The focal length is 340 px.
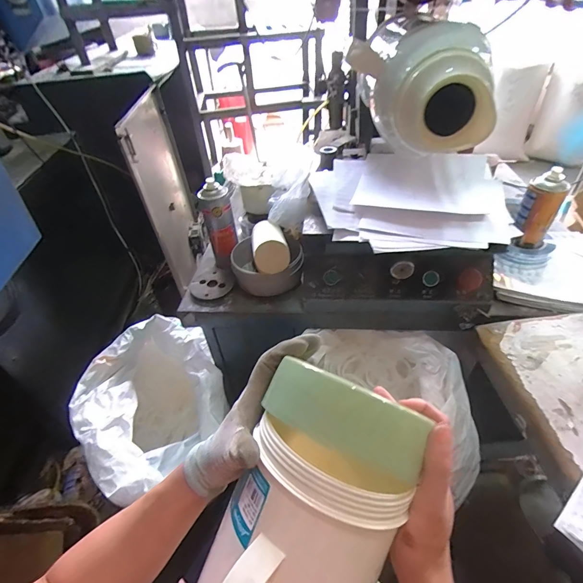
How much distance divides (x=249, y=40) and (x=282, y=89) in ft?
1.444

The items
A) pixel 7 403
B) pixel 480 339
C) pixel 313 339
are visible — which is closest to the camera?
pixel 313 339

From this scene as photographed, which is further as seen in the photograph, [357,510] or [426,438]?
[426,438]

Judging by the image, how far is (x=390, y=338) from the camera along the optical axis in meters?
0.697

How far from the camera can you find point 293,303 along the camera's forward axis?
27.83 inches

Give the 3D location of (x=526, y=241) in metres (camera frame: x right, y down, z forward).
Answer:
(0.479, -0.103, 0.702)

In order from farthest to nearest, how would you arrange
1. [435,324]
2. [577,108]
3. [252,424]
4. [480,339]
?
[577,108]
[435,324]
[480,339]
[252,424]

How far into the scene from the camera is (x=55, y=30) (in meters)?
1.181

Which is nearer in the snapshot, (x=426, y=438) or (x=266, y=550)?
(x=266, y=550)

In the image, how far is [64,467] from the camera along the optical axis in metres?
1.095

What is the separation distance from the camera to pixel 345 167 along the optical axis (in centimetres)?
74.4

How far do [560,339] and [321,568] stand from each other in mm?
510

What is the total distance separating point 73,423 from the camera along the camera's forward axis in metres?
0.656

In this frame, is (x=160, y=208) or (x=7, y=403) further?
(x=160, y=208)

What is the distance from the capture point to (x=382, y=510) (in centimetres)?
24.8

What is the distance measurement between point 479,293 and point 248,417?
50.6 cm

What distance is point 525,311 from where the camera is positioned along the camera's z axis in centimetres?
65.1

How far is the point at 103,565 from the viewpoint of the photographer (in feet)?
1.126

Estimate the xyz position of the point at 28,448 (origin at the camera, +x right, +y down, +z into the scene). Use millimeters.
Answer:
(-780, 465, 1018)

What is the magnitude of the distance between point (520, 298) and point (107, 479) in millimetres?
819

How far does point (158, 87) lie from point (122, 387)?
1128mm

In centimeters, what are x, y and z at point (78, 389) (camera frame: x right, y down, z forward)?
(-44.1, 20.3, 71.3)

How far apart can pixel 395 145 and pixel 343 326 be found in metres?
0.369
